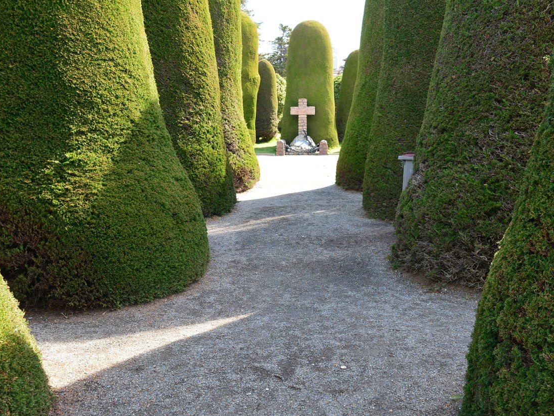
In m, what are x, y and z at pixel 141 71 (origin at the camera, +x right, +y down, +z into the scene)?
(-1.41, -1.42, 4.69)

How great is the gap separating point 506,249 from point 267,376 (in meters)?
1.83

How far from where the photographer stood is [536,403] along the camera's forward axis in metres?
1.84

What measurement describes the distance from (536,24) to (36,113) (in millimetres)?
4636

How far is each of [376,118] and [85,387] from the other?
6235mm

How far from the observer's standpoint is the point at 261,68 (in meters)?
25.0

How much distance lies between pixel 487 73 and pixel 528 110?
0.54m

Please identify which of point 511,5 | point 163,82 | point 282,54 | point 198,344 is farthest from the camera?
point 282,54

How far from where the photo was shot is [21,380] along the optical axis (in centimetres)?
230

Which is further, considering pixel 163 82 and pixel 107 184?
pixel 163 82

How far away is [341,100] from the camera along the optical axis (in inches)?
900

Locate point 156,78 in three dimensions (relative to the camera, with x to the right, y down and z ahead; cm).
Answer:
(-199, -214, 744)

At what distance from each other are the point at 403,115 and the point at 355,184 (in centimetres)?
359

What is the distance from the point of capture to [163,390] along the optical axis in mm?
2988

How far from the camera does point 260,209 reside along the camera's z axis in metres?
9.22

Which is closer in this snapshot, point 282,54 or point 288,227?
point 288,227

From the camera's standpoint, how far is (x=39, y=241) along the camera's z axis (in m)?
4.08

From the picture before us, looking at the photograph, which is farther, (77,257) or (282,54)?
(282,54)

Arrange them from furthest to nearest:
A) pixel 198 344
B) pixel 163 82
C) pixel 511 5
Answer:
pixel 163 82 > pixel 511 5 > pixel 198 344

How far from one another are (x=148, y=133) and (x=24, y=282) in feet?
6.02

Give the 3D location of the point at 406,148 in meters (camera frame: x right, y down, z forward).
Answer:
(2.12, -0.98, 7.39)

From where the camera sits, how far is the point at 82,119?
4154mm

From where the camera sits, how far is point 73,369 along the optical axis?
128 inches
